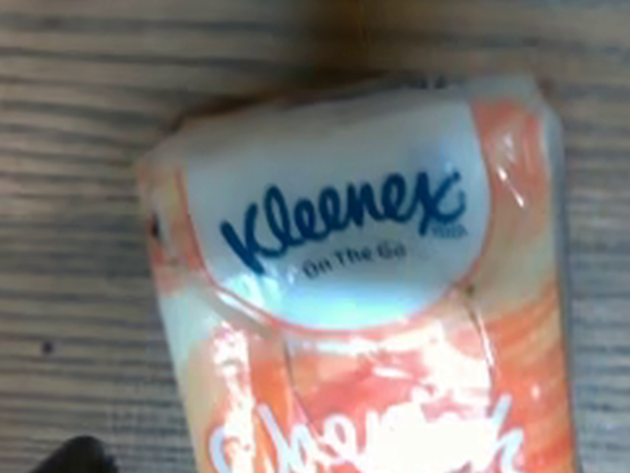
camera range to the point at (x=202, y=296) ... 10.9 cm
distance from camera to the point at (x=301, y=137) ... 10.3 cm
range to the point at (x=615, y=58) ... 11.8 cm
